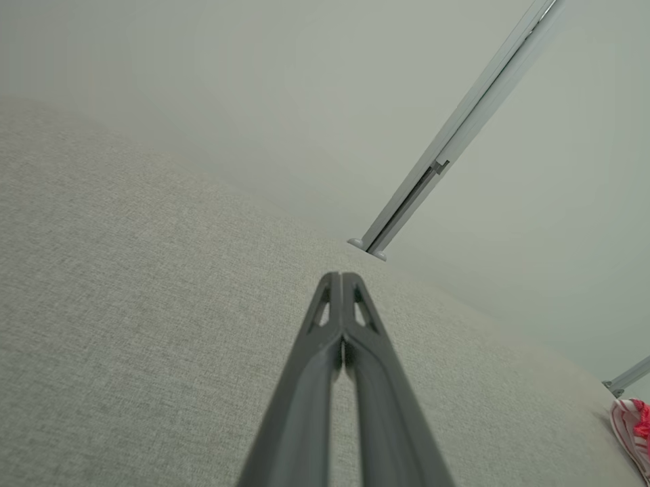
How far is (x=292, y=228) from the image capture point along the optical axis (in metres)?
0.399

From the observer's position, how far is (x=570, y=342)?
3.016ft

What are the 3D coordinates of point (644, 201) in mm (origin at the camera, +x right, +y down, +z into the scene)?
(755, -103, 710)

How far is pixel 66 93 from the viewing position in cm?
65.0

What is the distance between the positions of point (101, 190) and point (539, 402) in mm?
495

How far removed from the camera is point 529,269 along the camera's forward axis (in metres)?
0.807

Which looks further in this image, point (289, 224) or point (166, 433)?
point (289, 224)

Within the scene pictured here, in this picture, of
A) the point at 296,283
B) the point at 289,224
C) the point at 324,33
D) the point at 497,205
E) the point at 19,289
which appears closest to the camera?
the point at 19,289

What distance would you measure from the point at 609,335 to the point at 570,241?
1.324ft

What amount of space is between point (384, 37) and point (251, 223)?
459 mm

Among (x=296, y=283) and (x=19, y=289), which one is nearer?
(x=19, y=289)

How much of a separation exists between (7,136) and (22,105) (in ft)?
0.264

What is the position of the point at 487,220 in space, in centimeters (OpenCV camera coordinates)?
(38.0, -5.3, 75.1)

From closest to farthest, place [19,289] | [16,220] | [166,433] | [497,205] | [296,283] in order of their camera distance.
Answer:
[166,433]
[19,289]
[16,220]
[296,283]
[497,205]

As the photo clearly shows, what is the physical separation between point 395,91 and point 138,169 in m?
0.485

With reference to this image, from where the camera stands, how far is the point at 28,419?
13.9cm

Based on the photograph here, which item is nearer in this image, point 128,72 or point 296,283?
point 296,283

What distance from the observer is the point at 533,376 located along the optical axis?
1.323 ft

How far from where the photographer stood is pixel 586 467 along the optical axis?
11.98 inches

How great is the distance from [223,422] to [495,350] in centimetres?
35.9

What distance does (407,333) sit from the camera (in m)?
0.322

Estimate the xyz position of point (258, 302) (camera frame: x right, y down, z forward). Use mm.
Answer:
(-51, 46, 258)

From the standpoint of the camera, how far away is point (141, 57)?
2.026ft
